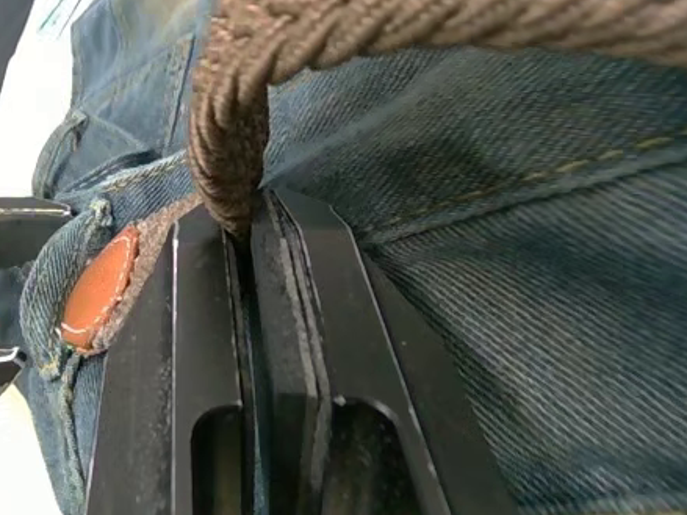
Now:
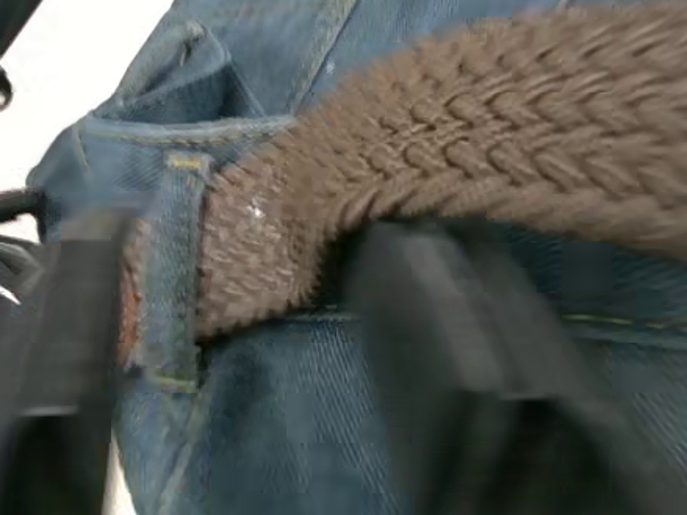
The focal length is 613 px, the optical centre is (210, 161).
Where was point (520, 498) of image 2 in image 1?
on the gripper
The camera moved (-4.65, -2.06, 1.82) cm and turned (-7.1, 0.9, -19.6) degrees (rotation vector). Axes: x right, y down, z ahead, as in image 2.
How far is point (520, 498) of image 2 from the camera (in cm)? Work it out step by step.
Same point in image 1: it moves with the camera, so can't triangulate
Depth ~ 6.1 cm
